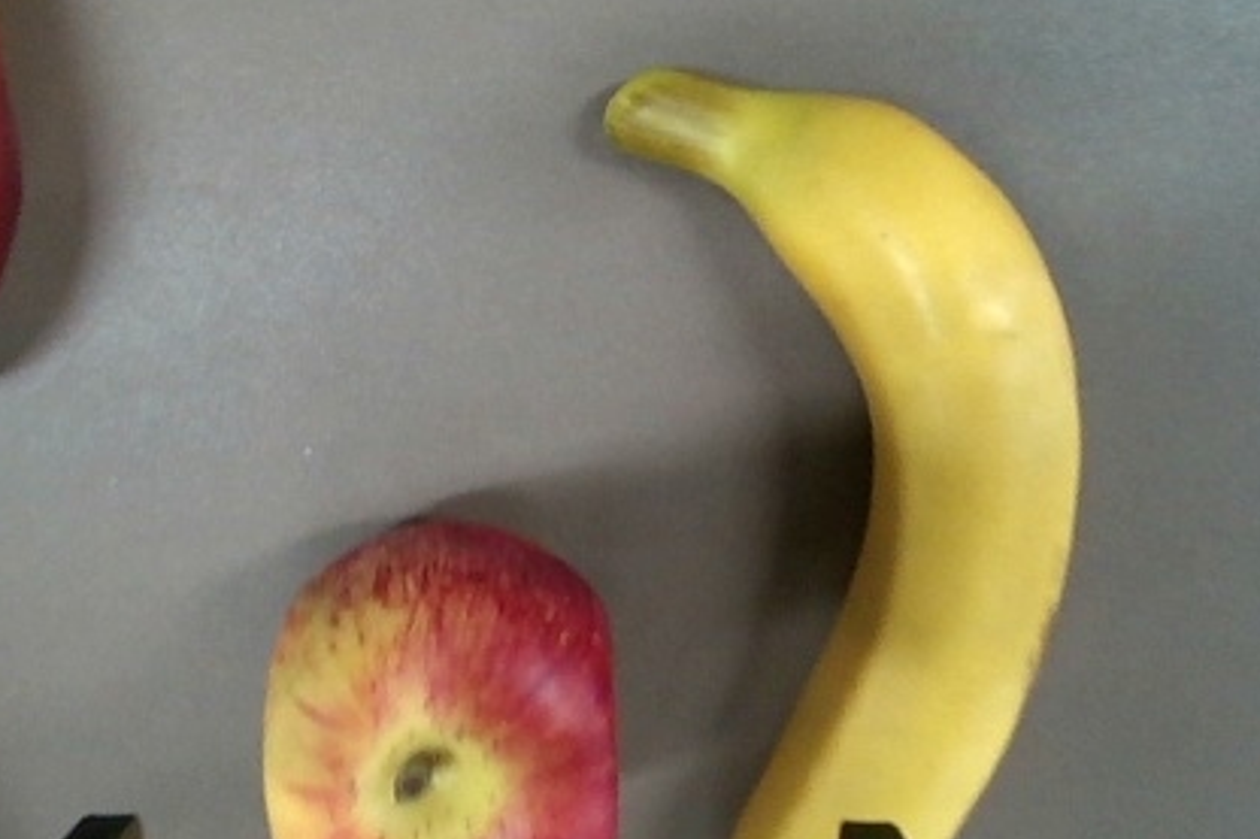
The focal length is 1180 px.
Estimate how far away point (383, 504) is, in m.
0.252
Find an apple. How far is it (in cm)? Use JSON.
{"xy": [443, 776], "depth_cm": 20.3}
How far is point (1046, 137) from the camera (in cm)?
23.5
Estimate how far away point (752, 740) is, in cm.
26.2
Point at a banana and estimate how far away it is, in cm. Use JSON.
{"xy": [907, 246], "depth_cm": 20.6}
